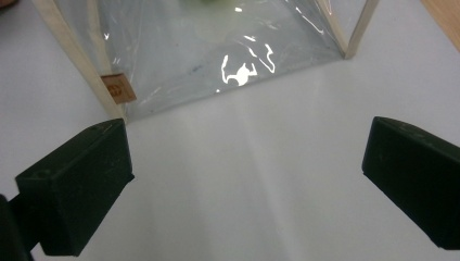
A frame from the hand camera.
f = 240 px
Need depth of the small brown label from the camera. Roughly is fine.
19 cm
